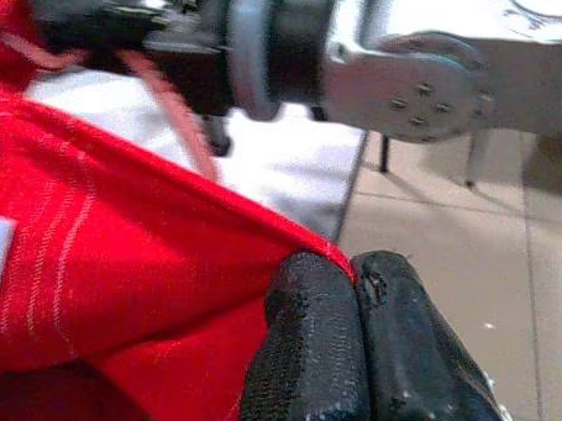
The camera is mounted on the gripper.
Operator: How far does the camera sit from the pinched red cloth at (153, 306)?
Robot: 12.2 centimetres
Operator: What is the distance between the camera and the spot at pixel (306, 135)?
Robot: 32.4 centimetres
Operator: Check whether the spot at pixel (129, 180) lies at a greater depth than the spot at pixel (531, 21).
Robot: no
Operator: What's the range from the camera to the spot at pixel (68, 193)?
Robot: 14.0 centimetres
